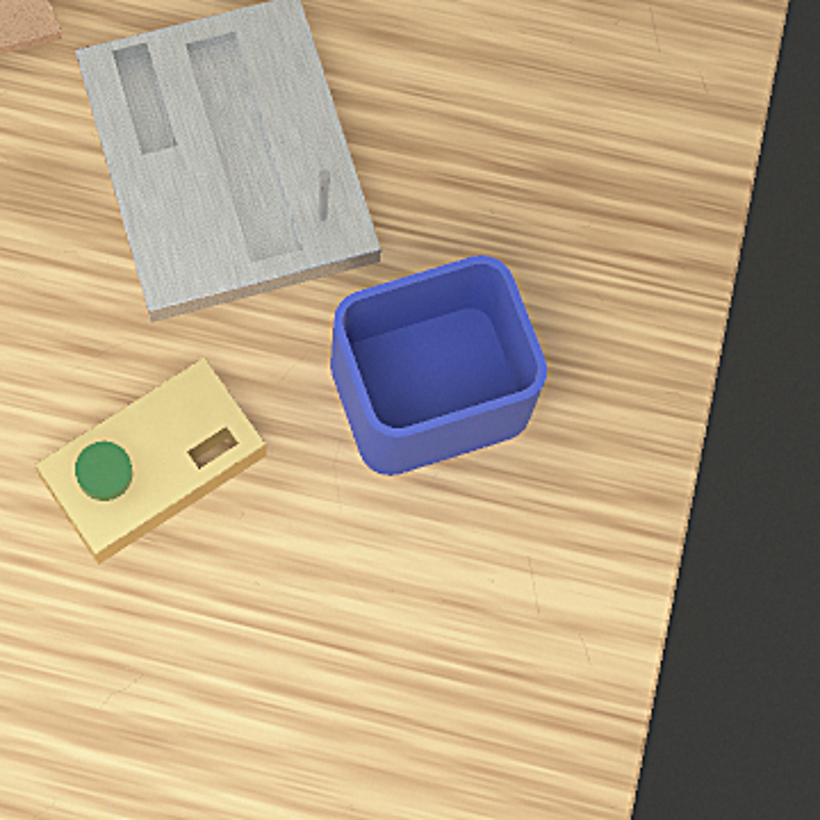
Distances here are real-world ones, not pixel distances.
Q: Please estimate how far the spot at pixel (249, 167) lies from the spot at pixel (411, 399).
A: roughly 16 cm
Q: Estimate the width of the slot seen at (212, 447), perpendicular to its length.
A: roughly 1 cm
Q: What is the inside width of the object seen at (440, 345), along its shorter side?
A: roughly 7 cm
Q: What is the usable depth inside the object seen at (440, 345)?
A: roughly 6 cm
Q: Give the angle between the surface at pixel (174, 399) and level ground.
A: roughly 0 deg
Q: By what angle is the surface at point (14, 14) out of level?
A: roughly 12 deg
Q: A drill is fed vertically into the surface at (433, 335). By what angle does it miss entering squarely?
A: roughly 0 deg
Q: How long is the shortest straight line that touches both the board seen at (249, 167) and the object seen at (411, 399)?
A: roughly 4 cm
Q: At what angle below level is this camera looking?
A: roughly 72 deg
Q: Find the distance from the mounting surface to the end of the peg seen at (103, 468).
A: roughly 1 cm
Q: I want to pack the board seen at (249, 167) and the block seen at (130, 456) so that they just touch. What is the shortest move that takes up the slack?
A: roughly 3 cm
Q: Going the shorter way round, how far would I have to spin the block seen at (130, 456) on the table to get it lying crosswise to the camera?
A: roughly 35 deg
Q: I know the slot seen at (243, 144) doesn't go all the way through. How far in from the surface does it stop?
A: roughly 1 cm
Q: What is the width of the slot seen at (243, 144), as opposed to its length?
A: roughly 3 cm
